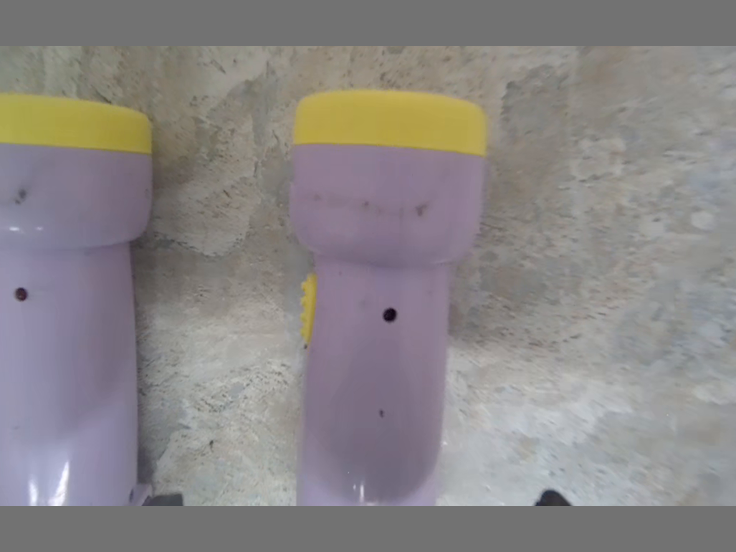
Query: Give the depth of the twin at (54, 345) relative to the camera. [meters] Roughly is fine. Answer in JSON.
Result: {"value_m": 0.12}
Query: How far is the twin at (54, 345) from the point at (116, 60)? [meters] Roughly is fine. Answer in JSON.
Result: {"value_m": 0.08}
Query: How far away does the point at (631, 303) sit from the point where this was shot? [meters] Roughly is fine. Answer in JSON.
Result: {"value_m": 0.13}
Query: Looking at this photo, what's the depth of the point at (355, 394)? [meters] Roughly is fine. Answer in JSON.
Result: {"value_m": 0.11}
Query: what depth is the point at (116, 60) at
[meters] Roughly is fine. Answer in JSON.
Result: {"value_m": 0.14}
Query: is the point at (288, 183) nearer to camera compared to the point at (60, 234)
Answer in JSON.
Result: {"value": false}
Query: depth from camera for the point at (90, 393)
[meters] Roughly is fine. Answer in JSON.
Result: {"value_m": 0.13}
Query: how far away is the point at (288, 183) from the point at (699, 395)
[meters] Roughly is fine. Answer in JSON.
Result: {"value_m": 0.12}
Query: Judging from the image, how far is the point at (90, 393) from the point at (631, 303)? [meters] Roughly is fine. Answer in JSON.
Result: {"value_m": 0.14}
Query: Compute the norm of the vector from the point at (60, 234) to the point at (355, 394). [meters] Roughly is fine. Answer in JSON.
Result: {"value_m": 0.08}
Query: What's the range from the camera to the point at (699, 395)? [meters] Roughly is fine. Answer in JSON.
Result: {"value_m": 0.13}
